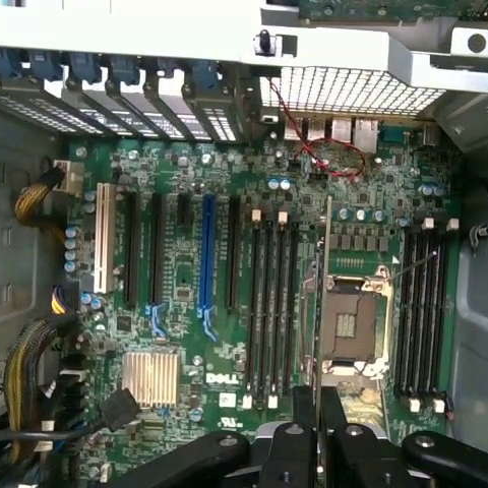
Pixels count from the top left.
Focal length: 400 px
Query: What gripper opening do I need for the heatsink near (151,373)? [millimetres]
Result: The true width of the heatsink near (151,373) is 43 mm.
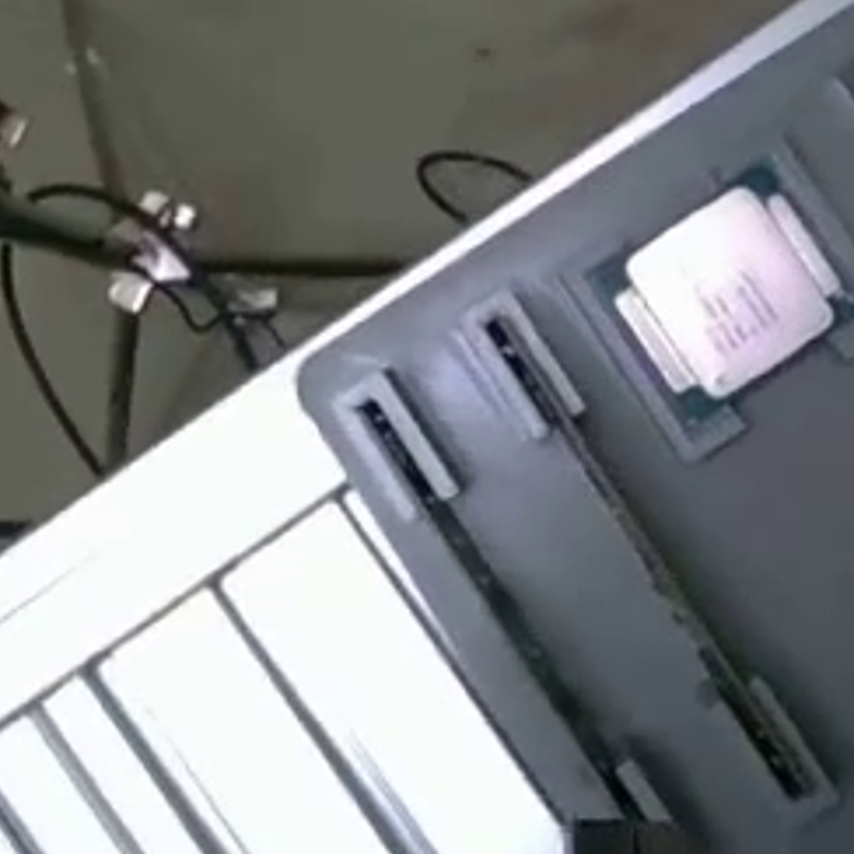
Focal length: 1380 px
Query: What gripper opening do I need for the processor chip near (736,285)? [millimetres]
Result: The true width of the processor chip near (736,285) is 49 mm.
